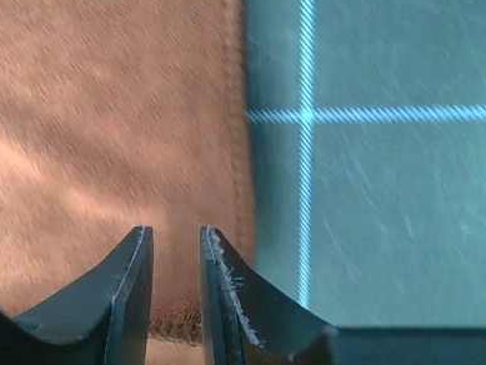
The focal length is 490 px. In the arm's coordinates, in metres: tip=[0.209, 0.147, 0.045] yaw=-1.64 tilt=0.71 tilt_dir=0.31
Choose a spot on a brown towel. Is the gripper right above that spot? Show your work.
Brown towel: at (13, 55)
Spot straight below the gripper: (202, 213)
Error right in the picture ≈ -0.071 m
Error up in the picture ≈ 0.055 m
Picture right, in the arm's axes = (cos(yaw), sin(yaw)) = (cos(-1.64), sin(-1.64)) = (-0.069, -0.998)
Picture up, in the arm's axes = (-sin(yaw), cos(yaw)) = (0.998, -0.069)
Move = error right · picture right + error up · picture up = -0.071 · (-0.069, -0.998) + 0.055 · (0.998, -0.069) = (0.060, 0.067) m
New position = tip + move = (0.209, 0.147) + (0.060, 0.067) = (0.269, 0.214) m
Length of the move = √(0.060² + 0.067²) = 0.090 m
Lined up (within 0.02 m)? 0.090 ≥ 0.02, so no
